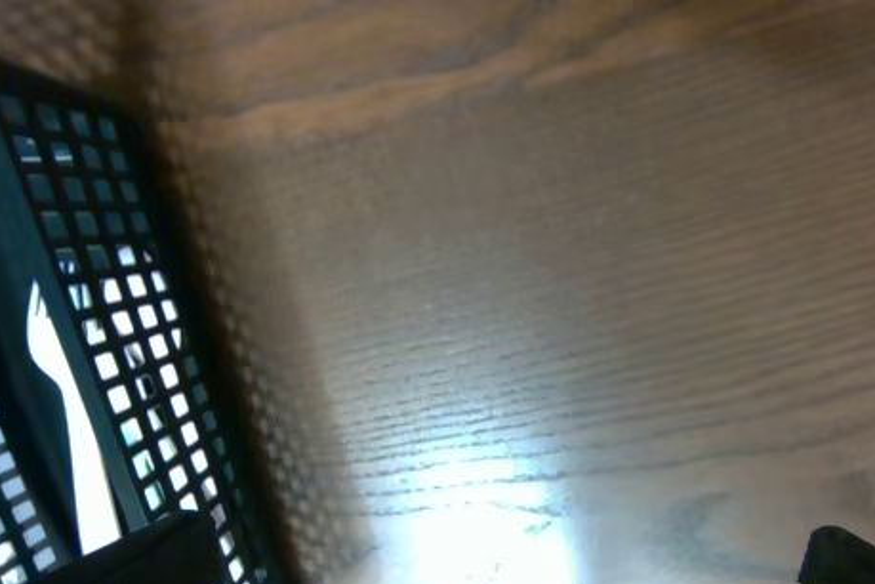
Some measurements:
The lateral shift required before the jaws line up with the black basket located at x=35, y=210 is 14.5cm to the left.
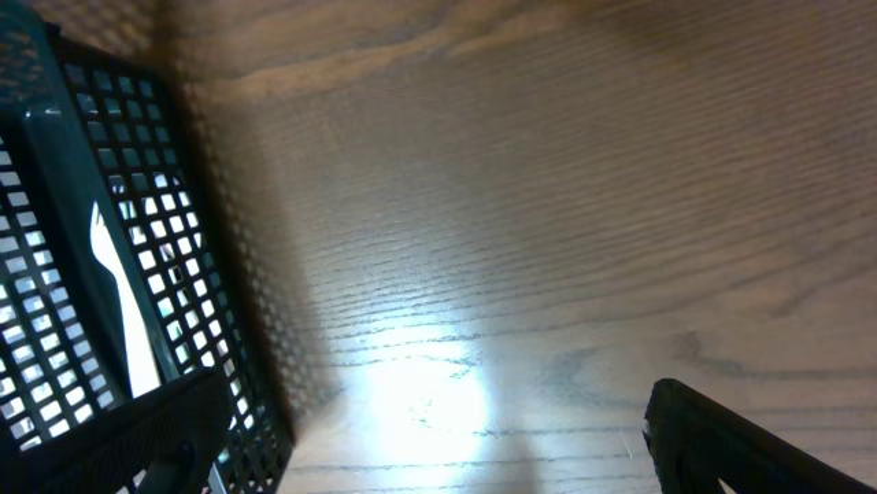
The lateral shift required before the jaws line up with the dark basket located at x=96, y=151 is 14.5cm to the left.
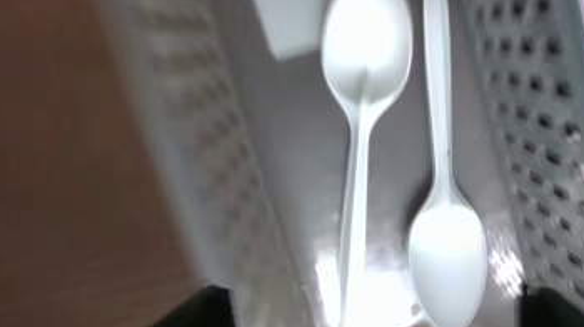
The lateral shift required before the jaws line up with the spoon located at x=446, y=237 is 3.6cm to the right.
